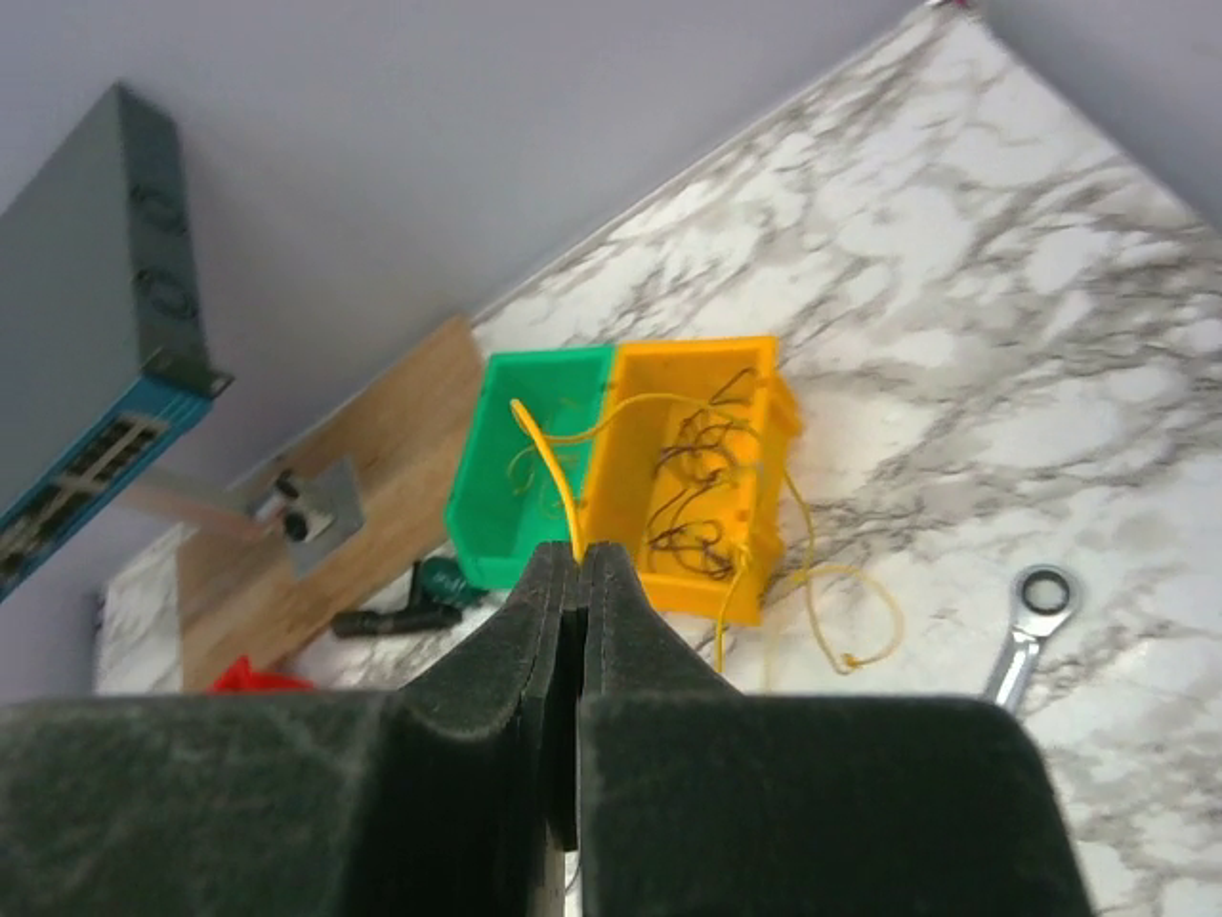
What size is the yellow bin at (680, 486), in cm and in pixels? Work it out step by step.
True size ≈ 18.2 cm
Edges: (667, 611), (709, 341)
Size in pixels = √((709 − 667)² + (611 − 341)²) = 273 px
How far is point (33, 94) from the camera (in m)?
0.51
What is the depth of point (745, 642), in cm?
49.8
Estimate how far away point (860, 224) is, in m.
0.58
